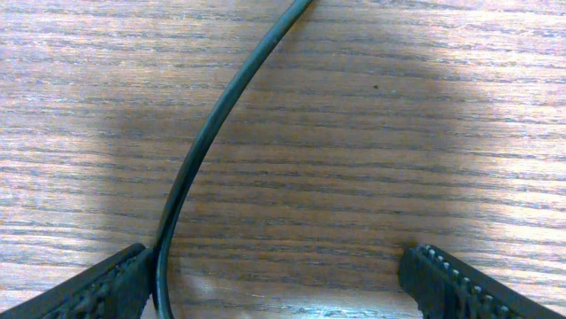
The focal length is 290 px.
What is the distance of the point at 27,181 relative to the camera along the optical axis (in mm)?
99

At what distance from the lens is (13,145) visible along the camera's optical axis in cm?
9.9

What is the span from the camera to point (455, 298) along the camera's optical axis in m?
0.07

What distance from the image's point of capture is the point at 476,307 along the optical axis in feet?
0.20

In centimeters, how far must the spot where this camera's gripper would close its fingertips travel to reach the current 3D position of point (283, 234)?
0.9

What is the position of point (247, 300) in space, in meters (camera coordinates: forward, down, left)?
(0.098, 0.048, 0.013)

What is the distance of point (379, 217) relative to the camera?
0.10 metres

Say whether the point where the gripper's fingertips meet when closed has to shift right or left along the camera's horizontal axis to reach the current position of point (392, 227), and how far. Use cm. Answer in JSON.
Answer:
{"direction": "right", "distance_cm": 3.8}

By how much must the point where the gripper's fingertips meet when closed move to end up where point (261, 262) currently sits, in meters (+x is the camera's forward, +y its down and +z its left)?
(0.003, 0.001, 0.007)

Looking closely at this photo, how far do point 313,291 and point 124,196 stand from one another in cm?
7.3

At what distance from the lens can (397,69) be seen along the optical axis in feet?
0.32

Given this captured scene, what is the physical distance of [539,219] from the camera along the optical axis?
9.8cm

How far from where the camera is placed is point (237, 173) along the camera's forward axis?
98mm

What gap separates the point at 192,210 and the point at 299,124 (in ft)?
0.15

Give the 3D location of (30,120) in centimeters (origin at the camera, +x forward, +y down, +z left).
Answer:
(9.9, -1.4, 8.9)

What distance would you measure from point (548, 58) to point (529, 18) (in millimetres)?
15

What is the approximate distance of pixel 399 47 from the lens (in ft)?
0.32

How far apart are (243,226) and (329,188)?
0.105ft

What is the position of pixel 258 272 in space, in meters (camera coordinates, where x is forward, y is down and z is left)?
(0.098, 0.039, 0.009)
